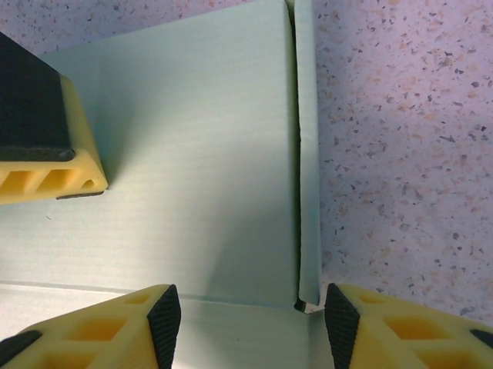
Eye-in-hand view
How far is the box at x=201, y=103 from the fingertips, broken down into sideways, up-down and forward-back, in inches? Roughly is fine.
Move the gripper 1 inch left, 2 inches up and 2 inches forward.
